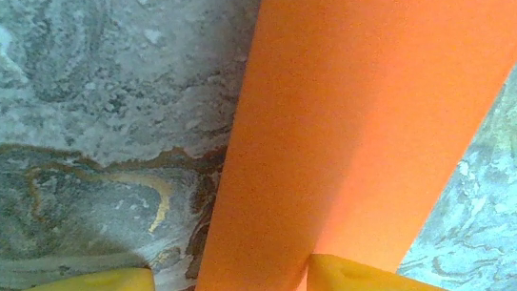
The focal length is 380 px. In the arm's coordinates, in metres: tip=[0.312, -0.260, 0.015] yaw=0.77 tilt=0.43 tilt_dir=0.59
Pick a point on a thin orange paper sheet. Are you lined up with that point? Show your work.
Thin orange paper sheet: at (380, 63)
Spot straight below the gripper: (222, 275)
Gap right in the picture ~ 0.027 m
Gap up in the picture ~ 0.055 m
Picture right, in the arm's axes = (cos(yaw), sin(yaw)) = (cos(0.77), sin(0.77)) = (0.718, 0.696)
Picture up, in the arm's axes = (-sin(yaw), cos(yaw)) = (-0.696, 0.718)
Move = gap right * picture right + gap up * picture up = 0.027 * (0.718, 0.696) + 0.055 * (-0.696, 0.718) = (-0.019, 0.058) m
New position = tip + move = (0.312, -0.260) + (-0.019, 0.058) = (0.293, -0.202) m
Distance to move = sqrt((-0.019)**2 + 0.058**2) = 0.061 m
Lined up (within 0.02 m)? 0.061 >= 0.02, so no
